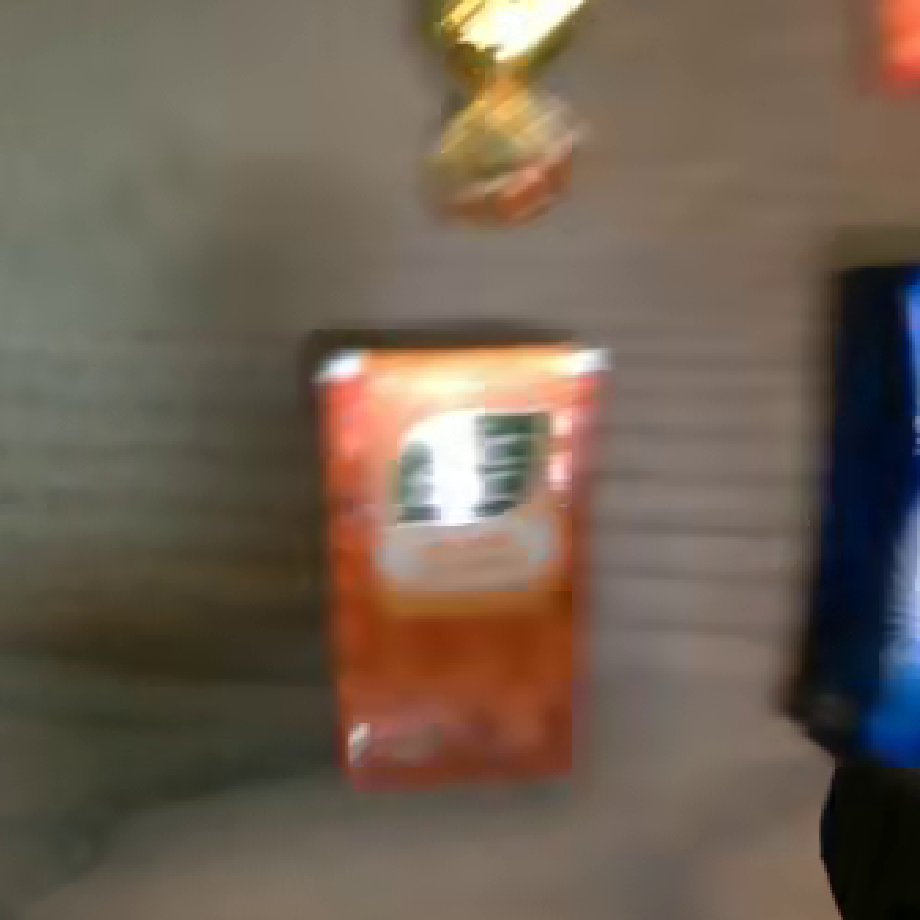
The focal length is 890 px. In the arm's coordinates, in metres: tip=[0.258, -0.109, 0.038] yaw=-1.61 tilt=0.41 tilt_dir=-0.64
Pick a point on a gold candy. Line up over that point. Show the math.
Gold candy: at (499, 130)
Spot straight below the gripper: (327, 652)
Gap right in the picture ≈ 0.026 m
Gap up in the picture ≈ 0.082 m
Picture right, in the arm's axes = (cos(yaw), sin(yaw)) = (cos(-1.61), sin(-1.61)) = (-0.039, -0.999)
Picture up, in the arm's axes = (-sin(yaw), cos(yaw)) = (0.999, -0.039)
Move = gap right × picture right + gap up × picture up = 0.026 × (-0.039, -0.999) + 0.082 × (0.999, -0.039) = (0.081, -0.029) m
New position = tip + move = (0.258, -0.109) + (0.081, -0.029) = (0.339, -0.138) m
Distance to move = √(0.081² + (-0.029)²) = 0.086 m
Lined up before the move (within 0.02 m)? 0.086 ≥ 0.02, so no
